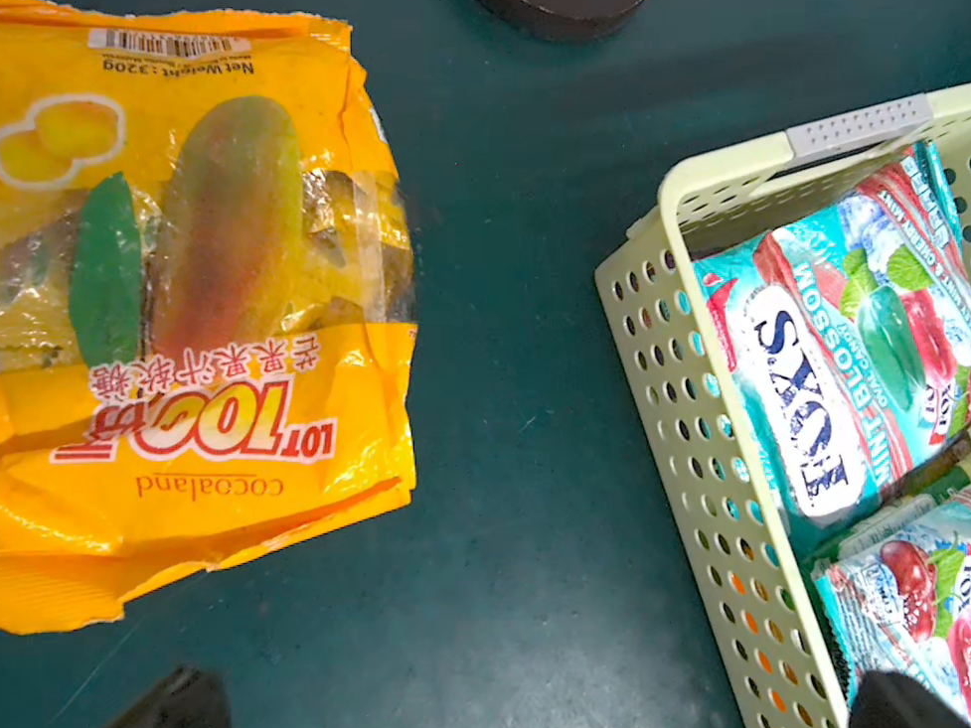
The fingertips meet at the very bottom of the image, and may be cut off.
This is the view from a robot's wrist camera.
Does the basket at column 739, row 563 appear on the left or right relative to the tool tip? Right!
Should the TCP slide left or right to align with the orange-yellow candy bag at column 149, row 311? Hmm, left.
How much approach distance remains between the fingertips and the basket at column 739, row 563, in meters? 0.127 m more.
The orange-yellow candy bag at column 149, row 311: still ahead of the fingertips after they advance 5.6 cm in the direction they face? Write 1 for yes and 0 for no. 1
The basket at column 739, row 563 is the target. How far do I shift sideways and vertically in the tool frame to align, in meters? Go 0.076 m right and 0.100 m down.
